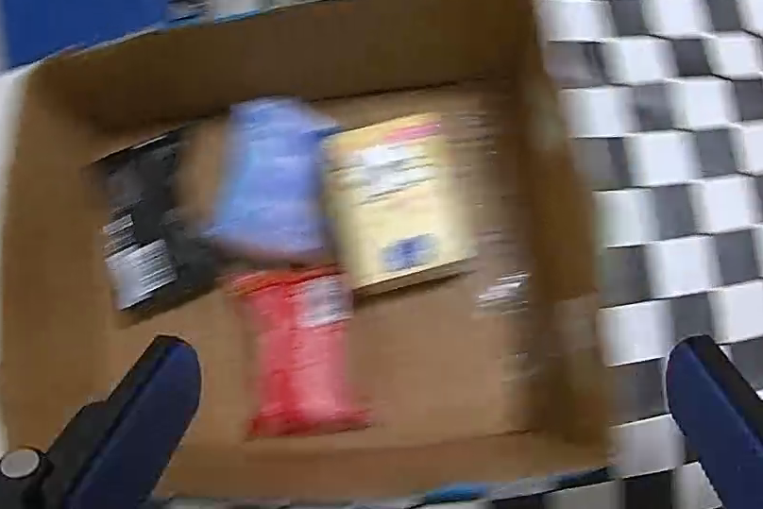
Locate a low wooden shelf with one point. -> No low wooden shelf in view, so I can't say.
Find a red packet and give the pixel. -> (297, 351)
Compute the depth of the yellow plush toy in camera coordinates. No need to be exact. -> I can't find the yellow plush toy in this picture.
Find a blue pack and give the pixel. -> (275, 180)
